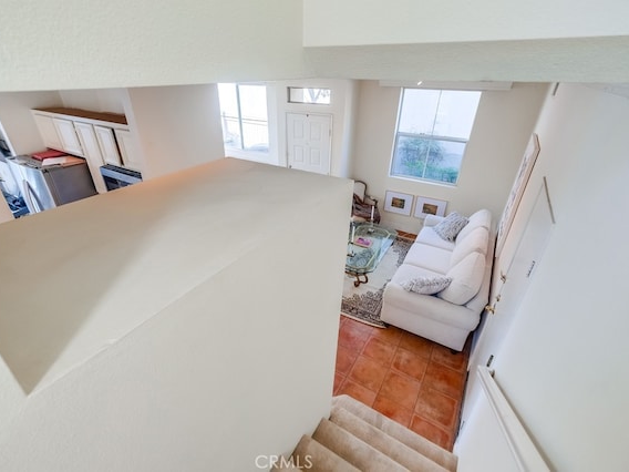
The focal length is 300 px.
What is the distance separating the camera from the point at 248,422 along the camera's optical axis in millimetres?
1181

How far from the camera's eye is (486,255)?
3.76 meters

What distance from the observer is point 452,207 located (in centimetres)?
536

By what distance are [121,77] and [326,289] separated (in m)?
1.25

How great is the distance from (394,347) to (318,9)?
3279 mm

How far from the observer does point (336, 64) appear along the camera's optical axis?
1020 millimetres

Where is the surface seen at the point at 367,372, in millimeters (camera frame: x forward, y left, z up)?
(3074, -527, -1396)

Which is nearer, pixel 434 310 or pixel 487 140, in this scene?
pixel 434 310

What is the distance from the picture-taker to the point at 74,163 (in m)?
3.34

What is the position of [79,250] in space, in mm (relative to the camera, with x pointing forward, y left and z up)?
(772, 630, -40)

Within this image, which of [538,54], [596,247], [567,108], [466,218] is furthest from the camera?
[466,218]

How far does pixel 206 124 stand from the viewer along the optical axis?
2.73 meters

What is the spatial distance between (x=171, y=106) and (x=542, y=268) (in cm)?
279

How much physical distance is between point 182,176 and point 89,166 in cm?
293

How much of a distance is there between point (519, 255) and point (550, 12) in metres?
2.09

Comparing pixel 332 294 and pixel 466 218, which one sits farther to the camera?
pixel 466 218

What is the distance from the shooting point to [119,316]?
60 cm

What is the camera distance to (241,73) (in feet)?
2.40

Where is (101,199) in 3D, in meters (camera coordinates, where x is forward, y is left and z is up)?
(1.07, 0.79, 0.13)

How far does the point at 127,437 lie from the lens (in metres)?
0.65

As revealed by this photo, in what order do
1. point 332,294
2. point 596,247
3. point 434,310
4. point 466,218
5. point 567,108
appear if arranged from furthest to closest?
point 466,218
point 434,310
point 567,108
point 332,294
point 596,247

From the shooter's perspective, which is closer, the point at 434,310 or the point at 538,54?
the point at 538,54

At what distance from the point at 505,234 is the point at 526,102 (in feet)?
7.33
